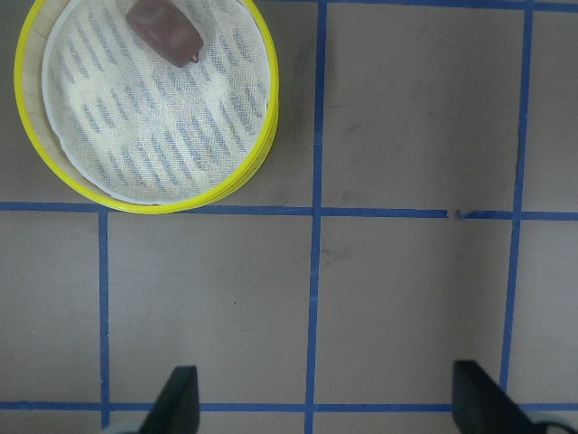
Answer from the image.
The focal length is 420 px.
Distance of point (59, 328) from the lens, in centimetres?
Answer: Looks like 49 cm.
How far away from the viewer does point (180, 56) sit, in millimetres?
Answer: Roughly 359 mm from the viewpoint.
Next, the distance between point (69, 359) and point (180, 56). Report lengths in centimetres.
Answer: About 37 cm.
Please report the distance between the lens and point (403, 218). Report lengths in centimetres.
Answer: It's 49 cm away.
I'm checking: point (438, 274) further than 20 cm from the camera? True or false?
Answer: true
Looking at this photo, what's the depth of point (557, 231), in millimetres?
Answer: Somewhere near 497 mm.
